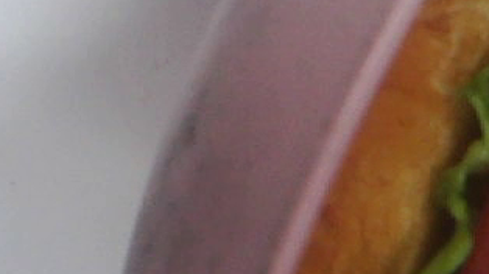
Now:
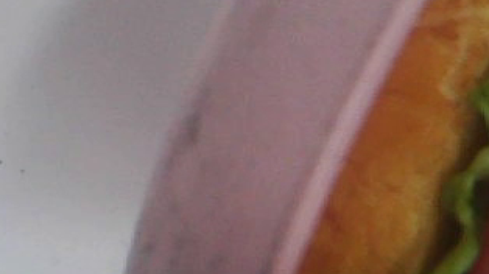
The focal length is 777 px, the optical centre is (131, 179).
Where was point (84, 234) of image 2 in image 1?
out of view
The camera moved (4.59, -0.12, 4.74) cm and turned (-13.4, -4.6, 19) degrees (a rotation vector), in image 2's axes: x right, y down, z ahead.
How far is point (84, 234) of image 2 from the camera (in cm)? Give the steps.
Match in image 1: out of view, so can't triangulate
Depth: about 22.4 cm
